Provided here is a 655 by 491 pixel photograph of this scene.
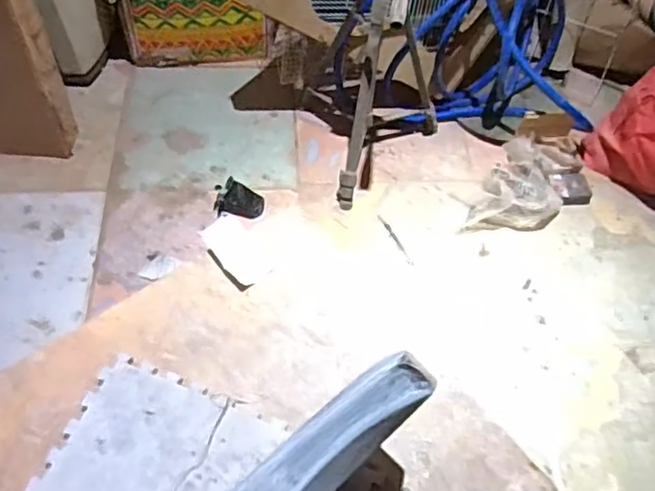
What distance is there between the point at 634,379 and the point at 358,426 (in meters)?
0.897

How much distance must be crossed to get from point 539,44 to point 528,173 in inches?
16.85

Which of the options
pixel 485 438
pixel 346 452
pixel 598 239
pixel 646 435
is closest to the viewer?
pixel 346 452

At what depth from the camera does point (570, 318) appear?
3.980 feet

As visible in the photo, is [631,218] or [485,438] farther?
[631,218]

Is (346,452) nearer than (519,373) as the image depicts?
Yes

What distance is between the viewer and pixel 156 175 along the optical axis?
1.318 metres

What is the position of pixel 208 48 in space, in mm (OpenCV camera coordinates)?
(-283, -468, 1451)

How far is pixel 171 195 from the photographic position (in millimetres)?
1312

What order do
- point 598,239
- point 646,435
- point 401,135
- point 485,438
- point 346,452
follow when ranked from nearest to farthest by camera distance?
point 346,452 < point 485,438 < point 646,435 < point 598,239 < point 401,135

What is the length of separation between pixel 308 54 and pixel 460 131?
400 millimetres

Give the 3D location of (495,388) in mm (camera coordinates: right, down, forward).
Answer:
(294, 249, 1102)

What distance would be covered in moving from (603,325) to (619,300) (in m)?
0.061

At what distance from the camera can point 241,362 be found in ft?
2.291

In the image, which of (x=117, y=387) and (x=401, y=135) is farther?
(x=401, y=135)

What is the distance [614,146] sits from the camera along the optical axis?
1.324 metres

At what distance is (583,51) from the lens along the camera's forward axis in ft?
4.874

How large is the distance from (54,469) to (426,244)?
2.782 feet

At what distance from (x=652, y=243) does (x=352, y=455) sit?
3.598ft

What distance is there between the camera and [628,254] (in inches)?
49.62

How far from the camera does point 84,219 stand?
4.070ft

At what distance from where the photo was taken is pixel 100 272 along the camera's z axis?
119.3 cm

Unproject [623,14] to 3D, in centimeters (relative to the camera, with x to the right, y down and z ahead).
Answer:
(67.8, -52.9, 140.0)
